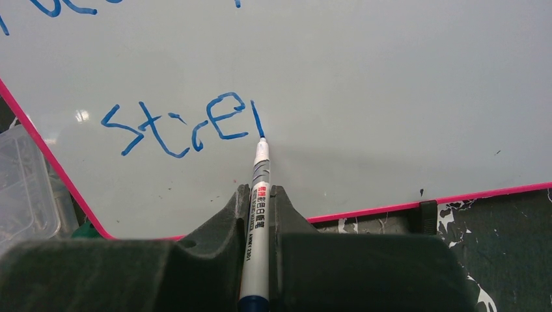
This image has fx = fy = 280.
From the viewpoint of this photo, point 34,175 is 10.8 inches away.
Seen from the camera, point 533,149 lies at a depth of 8.3 inches.
The photo places point 219,116 at a depth of 7.5 inches.
The Euclidean distance from point 428,71 to point 136,193 measures 8.9 inches.
The estimated depth of point 134,22 from the camera is 6.3 inches.
